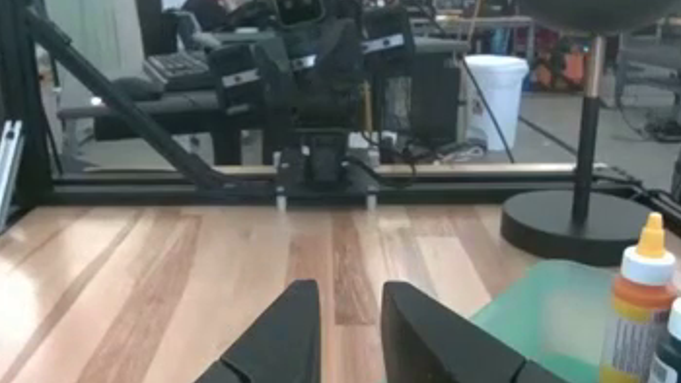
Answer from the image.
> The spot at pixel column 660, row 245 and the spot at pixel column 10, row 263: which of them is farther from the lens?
The spot at pixel column 10, row 263
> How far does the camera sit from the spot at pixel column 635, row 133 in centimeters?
494.7 centimetres
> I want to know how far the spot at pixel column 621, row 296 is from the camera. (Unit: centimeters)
39.2 centimetres
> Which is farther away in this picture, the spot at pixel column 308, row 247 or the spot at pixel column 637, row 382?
The spot at pixel column 308, row 247
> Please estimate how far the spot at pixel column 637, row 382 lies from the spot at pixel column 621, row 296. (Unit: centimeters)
5.4 centimetres
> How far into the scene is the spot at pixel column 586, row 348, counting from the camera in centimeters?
45.0 centimetres
